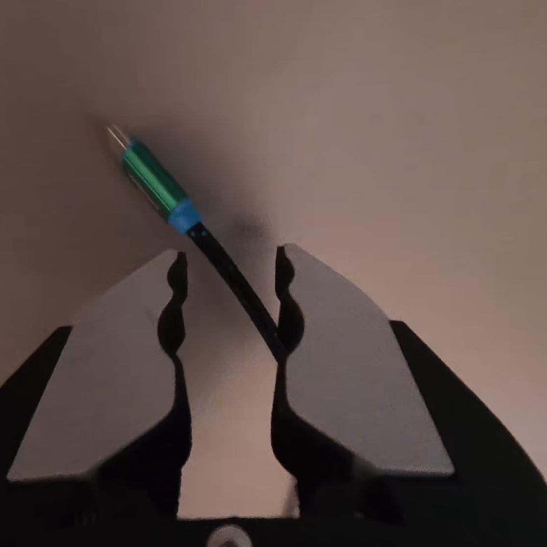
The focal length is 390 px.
3D distance between the table at x=325, y=11 and the loose green HDMI plug at x=155, y=183: 0.087 m
Distance (the point at x=16, y=145, the point at x=381, y=401): 0.143 m
nearer item, the loose green HDMI plug at x=155, y=183 vs the point at x=391, y=50: the loose green HDMI plug at x=155, y=183
